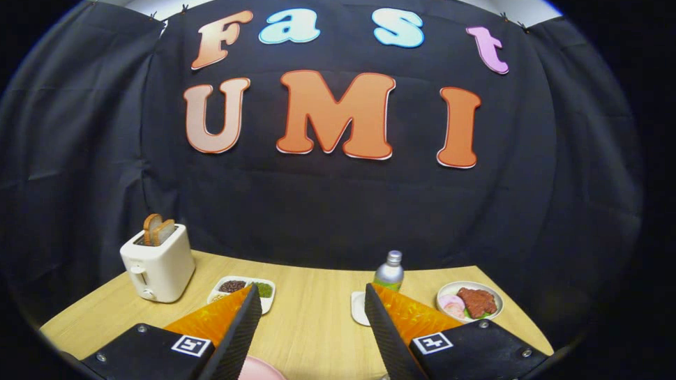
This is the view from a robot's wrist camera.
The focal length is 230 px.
Query: Estimate depth: the white toaster at column 158, row 268.
Result: around 0.359 m
Query: What's the depth to the bottle at column 389, row 270?
Result: around 0.423 m
Query: From the camera, how far is the bench at column 308, row 325?
Result: around 0.419 m
Query: Quick one: depth of pixel column 386, row 247?
Result: around 0.771 m
Query: Which is nearer in depth, pixel column 333, row 340 or pixel column 378, row 195?
Result: pixel column 333, row 340
Query: How long would a straight line from the white toaster at column 158, row 268 to pixel column 367, row 226 be?
Result: around 0.635 m
Query: Pixel column 424, row 312 — depth?
Result: around 0.098 m
Query: Determine the additional camera distance of pixel column 367, row 226 over pixel column 351, row 84.
Result: around 0.128 m
